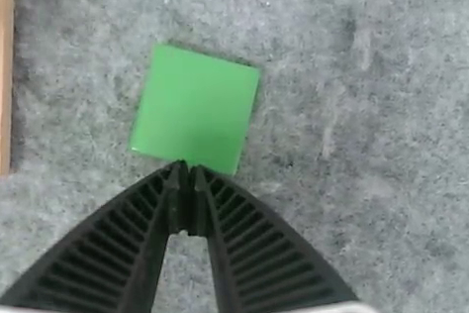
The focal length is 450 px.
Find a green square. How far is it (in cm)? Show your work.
Position in the image: (197, 107)
Edges: (141, 94), (248, 123)
Apparent span = sqrt((248 - 141)^2 + (123 - 94)^2) = 111 px
Actual span: about 3.6 cm
Depth = focal length * actual span / apparent span = 450 * 3.6 / 111 = 14.6 cm
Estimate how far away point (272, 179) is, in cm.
15.2
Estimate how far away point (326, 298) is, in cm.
8.3
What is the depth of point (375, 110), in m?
0.159
